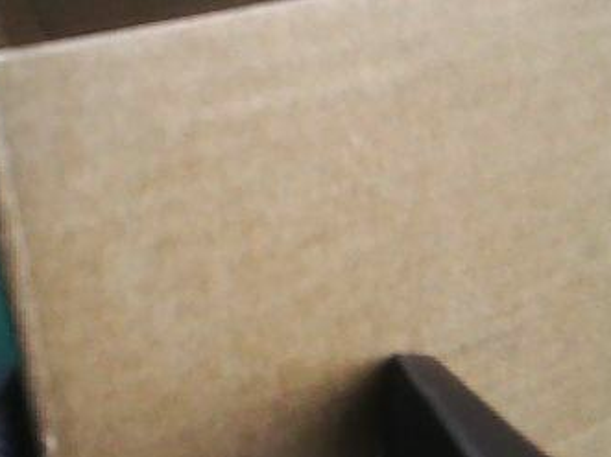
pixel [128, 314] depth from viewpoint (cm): 9.8
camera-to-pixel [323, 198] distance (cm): 10.5
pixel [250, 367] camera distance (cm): 11.0
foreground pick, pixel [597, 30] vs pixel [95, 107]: pixel [95, 107]
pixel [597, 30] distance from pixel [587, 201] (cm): 2.4
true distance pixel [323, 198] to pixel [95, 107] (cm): 3.0
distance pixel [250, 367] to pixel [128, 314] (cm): 1.9
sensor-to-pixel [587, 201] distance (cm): 12.9
